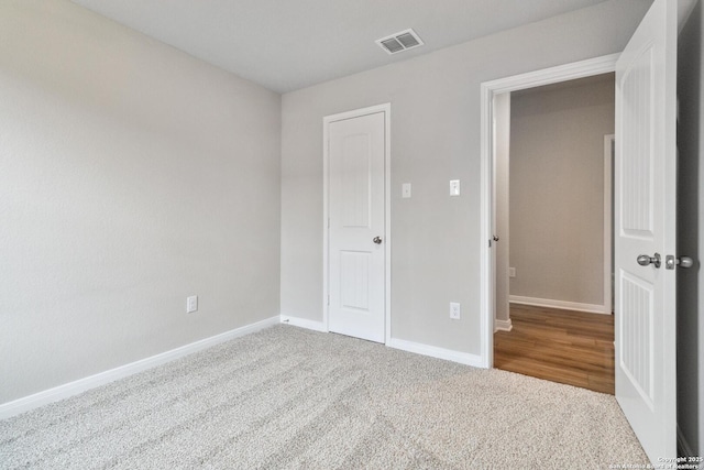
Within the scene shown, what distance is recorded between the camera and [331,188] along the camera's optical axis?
3.19 metres

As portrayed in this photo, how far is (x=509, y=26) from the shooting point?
7.52ft

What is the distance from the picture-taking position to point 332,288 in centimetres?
321

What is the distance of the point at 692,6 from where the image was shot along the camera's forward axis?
4.68ft

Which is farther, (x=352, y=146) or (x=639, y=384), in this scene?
(x=352, y=146)

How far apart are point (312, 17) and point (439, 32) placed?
0.87 m

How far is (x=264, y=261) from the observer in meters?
3.35

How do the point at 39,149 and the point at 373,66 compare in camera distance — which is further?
the point at 373,66

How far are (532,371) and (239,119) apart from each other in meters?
3.12

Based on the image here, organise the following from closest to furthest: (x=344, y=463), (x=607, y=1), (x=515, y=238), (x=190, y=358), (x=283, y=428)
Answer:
1. (x=344, y=463)
2. (x=283, y=428)
3. (x=607, y=1)
4. (x=190, y=358)
5. (x=515, y=238)

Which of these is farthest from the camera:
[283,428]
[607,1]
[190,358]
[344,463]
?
[190,358]

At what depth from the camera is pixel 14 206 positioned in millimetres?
1836

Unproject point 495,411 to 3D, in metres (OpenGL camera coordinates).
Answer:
(0.78, -0.96, -1.85)

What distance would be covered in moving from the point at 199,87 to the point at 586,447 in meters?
3.38

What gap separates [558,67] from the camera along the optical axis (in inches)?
85.7

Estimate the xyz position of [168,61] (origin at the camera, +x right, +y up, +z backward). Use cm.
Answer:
(-137, 130, -254)

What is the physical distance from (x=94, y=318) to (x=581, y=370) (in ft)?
10.8

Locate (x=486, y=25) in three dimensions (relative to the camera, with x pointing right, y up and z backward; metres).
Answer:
(0.90, 1.40, -2.28)

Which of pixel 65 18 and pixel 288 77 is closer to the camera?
pixel 65 18

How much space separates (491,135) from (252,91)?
2.17m

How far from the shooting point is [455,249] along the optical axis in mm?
2547

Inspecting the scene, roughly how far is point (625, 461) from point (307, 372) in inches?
67.7

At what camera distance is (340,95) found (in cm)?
311
